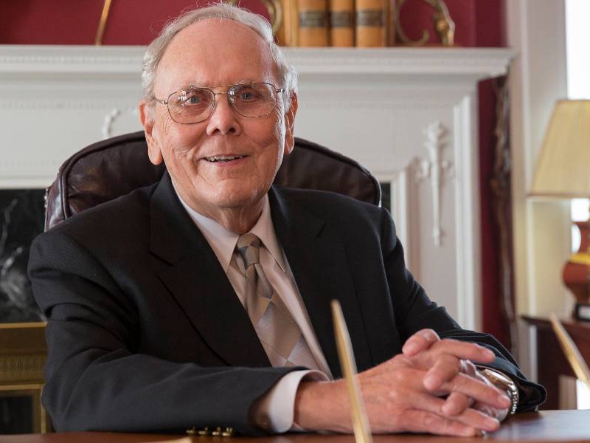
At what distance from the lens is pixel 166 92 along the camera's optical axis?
5.40 ft

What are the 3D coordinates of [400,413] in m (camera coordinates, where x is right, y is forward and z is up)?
(0.13, 1.09, -0.23)

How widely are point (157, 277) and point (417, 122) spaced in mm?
2213

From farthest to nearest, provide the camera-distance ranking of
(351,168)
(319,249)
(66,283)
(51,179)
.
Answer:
1. (51,179)
2. (351,168)
3. (319,249)
4. (66,283)

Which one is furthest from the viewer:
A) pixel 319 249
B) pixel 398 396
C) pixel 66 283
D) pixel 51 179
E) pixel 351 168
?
pixel 51 179

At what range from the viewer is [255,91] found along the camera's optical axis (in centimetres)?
165

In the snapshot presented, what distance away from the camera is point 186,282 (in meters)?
1.51

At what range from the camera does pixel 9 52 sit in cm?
310

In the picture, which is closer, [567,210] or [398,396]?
[398,396]

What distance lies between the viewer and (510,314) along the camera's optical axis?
366 cm

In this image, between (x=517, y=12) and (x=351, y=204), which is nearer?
(x=351, y=204)

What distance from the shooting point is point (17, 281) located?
3.32 metres

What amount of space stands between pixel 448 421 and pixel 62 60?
2443 mm

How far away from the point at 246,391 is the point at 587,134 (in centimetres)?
251

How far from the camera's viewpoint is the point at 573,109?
3323 mm

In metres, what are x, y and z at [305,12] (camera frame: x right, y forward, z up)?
(0.04, 3.34, 0.78)

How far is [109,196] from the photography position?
1.81 meters

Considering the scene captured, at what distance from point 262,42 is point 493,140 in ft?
7.14

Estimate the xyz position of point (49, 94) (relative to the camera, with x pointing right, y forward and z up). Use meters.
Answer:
(-0.91, 3.29, 0.47)

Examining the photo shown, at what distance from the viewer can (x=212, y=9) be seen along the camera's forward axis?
171 centimetres

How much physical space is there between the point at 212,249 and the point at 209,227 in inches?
2.2

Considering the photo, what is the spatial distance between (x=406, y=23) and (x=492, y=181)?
0.73 m

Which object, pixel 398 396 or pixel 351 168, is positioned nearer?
pixel 398 396
